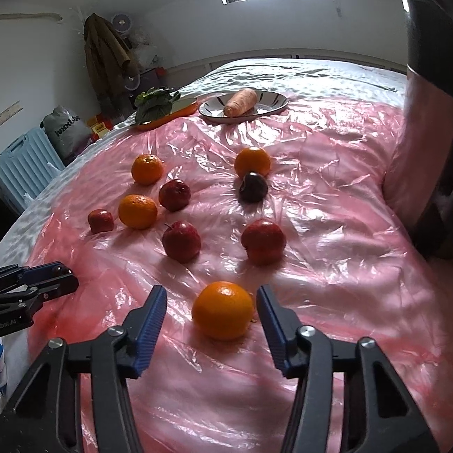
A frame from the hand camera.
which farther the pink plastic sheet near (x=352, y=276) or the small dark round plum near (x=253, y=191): small dark round plum
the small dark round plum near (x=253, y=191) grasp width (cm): 3
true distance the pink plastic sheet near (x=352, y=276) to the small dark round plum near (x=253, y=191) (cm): 12
